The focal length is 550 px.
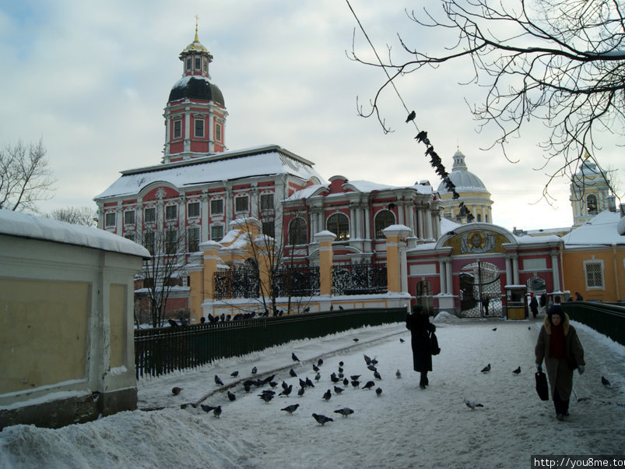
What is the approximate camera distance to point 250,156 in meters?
50.3

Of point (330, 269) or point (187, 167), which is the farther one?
point (187, 167)

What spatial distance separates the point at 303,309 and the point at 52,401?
730 inches

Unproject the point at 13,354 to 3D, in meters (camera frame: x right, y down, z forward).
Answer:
(-2.89, 1.17, 5.36)

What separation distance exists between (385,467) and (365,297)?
1807 cm

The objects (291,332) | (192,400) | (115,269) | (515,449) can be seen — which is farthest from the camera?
(291,332)

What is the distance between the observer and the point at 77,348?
20.3 ft

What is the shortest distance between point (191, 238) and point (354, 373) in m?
39.6

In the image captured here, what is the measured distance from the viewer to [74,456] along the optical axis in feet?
15.6

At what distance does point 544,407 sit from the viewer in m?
7.22

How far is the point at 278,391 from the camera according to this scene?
31.3 feet

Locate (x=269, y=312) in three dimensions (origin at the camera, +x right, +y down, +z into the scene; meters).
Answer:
(-1.87, 3.43, 24.00)

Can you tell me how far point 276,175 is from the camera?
4596 centimetres

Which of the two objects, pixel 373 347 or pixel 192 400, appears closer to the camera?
pixel 192 400

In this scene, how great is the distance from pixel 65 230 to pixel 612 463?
5.83m

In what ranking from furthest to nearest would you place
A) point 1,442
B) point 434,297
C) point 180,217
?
point 180,217
point 434,297
point 1,442

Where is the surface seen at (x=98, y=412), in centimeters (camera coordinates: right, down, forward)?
(-247, 206, 638)

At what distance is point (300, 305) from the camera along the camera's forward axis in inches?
927

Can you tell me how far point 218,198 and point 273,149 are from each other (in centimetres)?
658

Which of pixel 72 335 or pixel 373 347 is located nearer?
pixel 72 335

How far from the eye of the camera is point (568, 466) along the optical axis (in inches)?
195

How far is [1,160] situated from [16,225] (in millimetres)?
20323

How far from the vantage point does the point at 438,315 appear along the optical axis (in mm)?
27388
